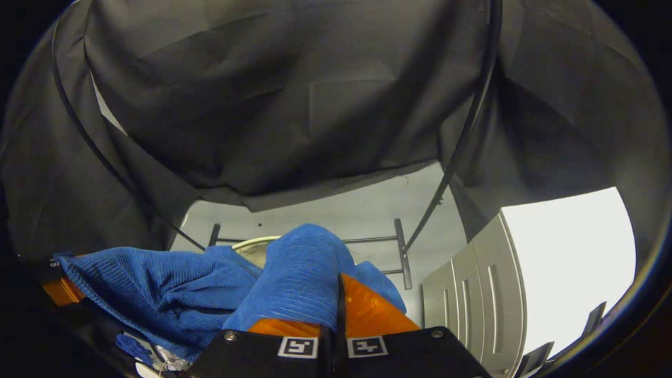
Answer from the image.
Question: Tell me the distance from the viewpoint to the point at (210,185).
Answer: Around 952 millimeters

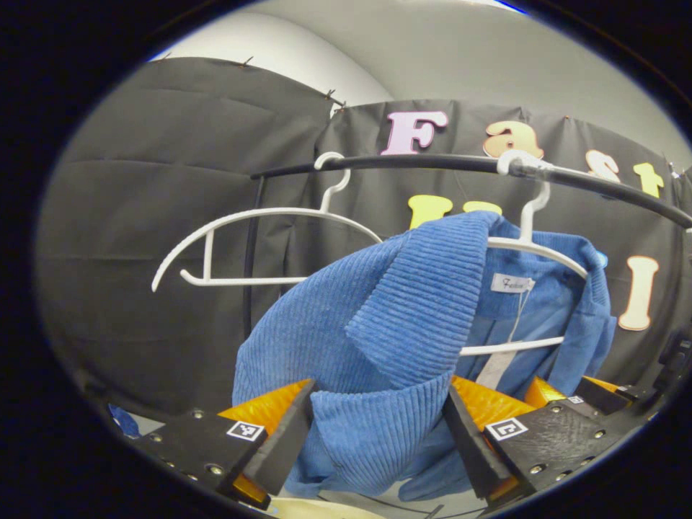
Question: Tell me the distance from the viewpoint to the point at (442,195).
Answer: Around 762 millimeters

